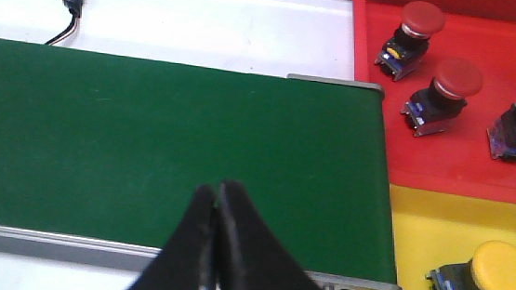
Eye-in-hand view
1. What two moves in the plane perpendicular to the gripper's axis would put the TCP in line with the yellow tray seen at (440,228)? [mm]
178 mm to the right and 162 mm down
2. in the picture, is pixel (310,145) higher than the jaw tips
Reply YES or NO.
YES
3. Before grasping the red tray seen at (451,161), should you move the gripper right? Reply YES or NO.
YES
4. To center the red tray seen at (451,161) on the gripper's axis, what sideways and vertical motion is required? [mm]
204 mm to the right and 128 mm down
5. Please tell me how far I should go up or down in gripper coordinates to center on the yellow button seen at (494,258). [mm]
128 mm down
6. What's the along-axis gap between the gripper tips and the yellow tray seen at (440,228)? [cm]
21.6 cm
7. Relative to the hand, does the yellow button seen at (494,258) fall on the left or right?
Right
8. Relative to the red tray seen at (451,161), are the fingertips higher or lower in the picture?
Lower
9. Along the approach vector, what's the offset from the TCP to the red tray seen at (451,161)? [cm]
26.6 cm
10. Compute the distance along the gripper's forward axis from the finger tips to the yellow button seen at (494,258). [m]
0.139 m
